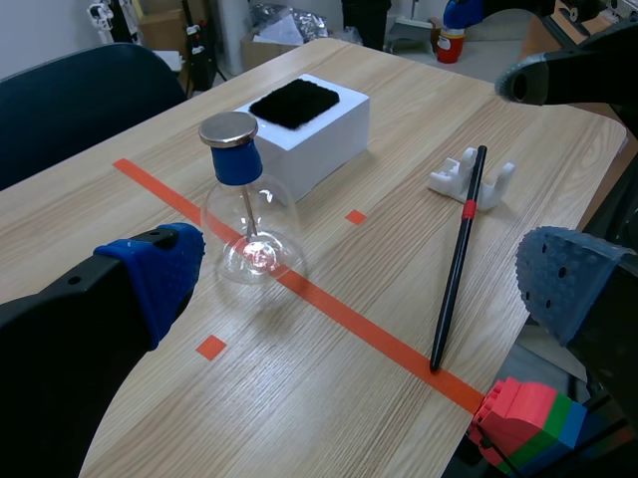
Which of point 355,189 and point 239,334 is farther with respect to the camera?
point 355,189

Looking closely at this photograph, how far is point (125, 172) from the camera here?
52.7 cm

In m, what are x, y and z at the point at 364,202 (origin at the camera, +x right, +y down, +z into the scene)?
(0.051, -0.053, 0.479)

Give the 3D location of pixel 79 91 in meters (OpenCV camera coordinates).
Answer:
(-0.381, -0.243, 0.607)

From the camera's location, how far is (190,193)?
496mm

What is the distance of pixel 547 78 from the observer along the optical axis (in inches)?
8.26

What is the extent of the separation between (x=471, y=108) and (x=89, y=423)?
0.676 m

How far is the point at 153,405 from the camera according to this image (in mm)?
315

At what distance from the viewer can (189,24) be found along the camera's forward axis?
2004 mm

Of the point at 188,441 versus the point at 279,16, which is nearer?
the point at 188,441

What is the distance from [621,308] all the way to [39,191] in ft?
1.993

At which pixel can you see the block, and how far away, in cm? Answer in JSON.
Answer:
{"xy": [329, 139], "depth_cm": 47.6}

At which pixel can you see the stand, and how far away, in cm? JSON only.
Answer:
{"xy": [488, 198], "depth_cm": 45.3}

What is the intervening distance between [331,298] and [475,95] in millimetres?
484

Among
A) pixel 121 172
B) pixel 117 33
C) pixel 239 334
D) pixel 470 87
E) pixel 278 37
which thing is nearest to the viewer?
pixel 239 334

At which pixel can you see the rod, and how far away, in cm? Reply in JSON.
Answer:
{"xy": [458, 259], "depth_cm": 38.9}

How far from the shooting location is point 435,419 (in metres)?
0.305

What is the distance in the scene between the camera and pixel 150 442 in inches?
11.66

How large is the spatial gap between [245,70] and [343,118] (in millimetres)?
2195

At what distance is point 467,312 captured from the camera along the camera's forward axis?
0.370 meters
